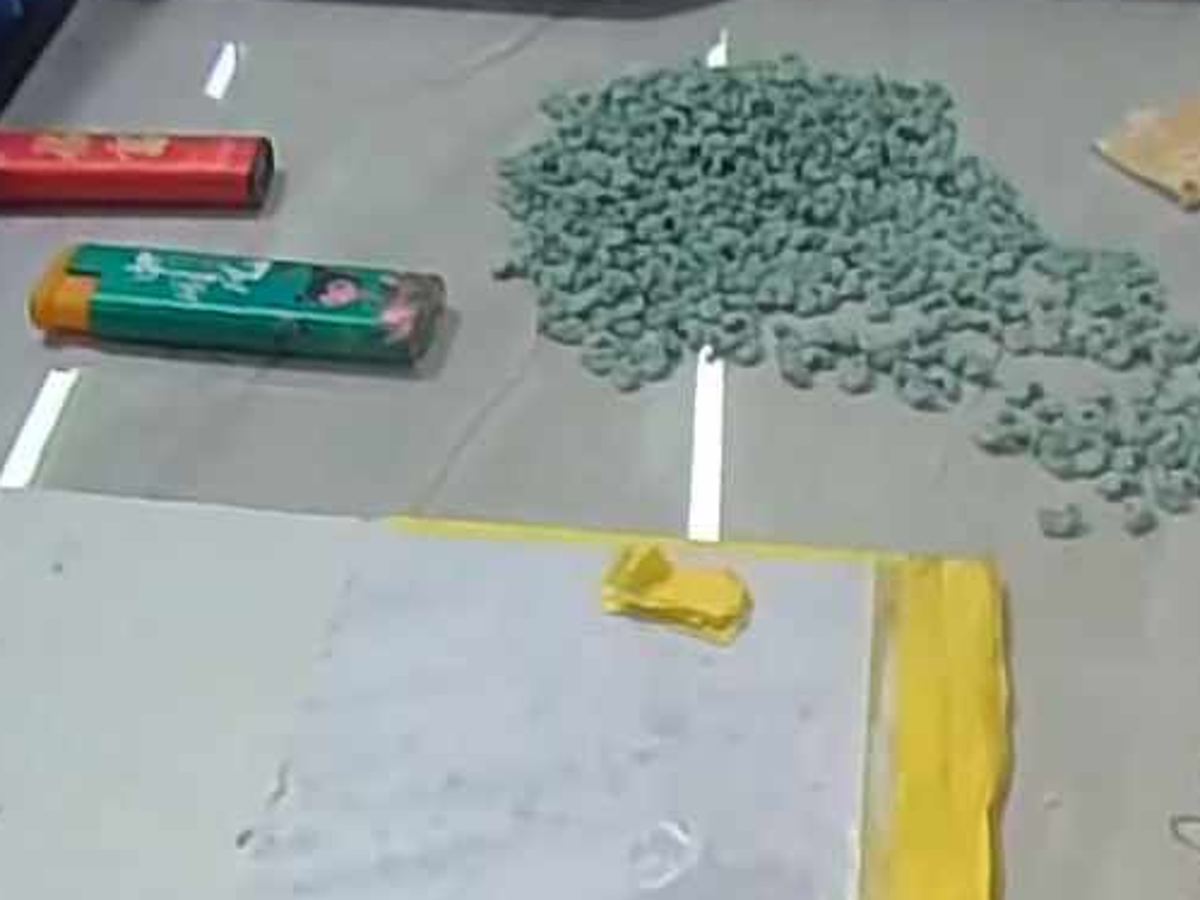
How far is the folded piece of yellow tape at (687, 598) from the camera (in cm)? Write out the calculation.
Edges: (607, 571), (751, 610)
True size ≈ 2.5 cm
Apparent size = √((751 - 607)² + (610 - 571)²) = 149 px
Focal length ≈ 1600 px
Depth = focal length · true size / apparent size = 1600 · 2.5 / 149 = 26.8 cm
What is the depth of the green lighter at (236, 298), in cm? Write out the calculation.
Edges: (33, 288), (436, 325)
True size ≈ 8.3 cm
Apparent size = √((436 - 33)² + (325 - 288)²) = 405 px
Depth = focal length · true size / apparent size = 1600 · 8.3 / 405 = 32.8 cm
